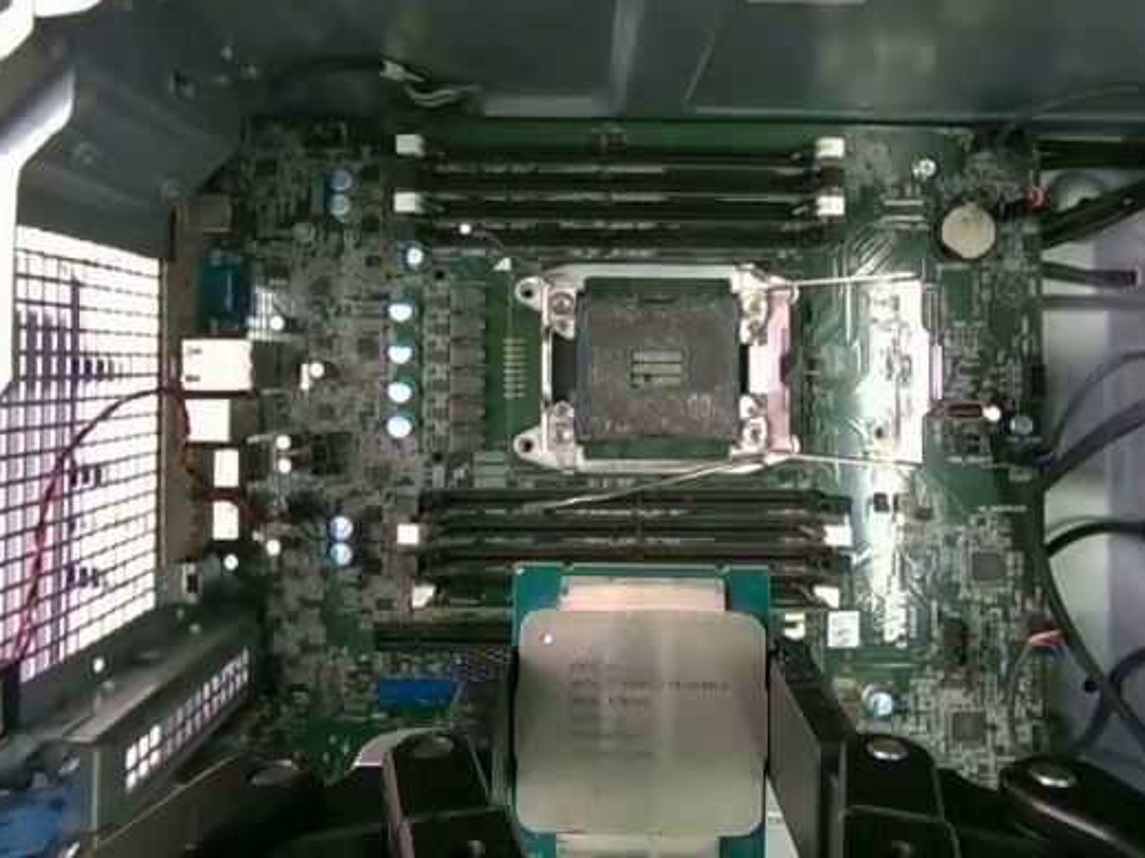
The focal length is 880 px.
The cpu socket near 662,351 width?
a: 1.7in b: 3.3in
b
What depth does the camera see the cpu socket near 662,351 at?
a: 12.5in b: 23.9in
a
